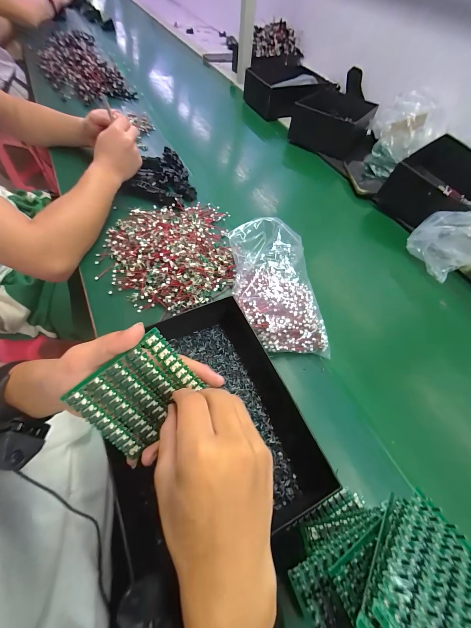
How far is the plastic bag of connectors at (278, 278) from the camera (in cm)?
39.2
